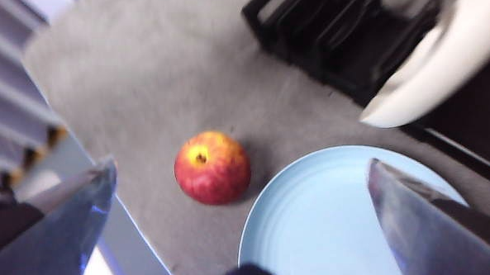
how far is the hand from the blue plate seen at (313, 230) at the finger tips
243 millimeters

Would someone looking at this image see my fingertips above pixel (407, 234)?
yes

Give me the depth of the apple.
360 millimeters

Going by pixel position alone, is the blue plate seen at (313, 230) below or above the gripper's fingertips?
below

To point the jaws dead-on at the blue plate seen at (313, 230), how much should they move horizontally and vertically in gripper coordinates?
65 millimeters to the right, 168 millimeters down

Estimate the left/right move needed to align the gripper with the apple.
29 millimeters to the left

